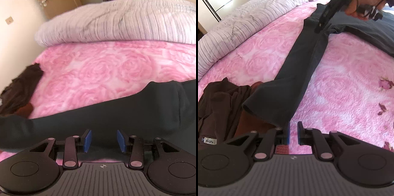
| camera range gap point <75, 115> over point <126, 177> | 6.1 inches |
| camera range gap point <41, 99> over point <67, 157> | 8.3 inches |
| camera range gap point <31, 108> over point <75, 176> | 8.6 inches |
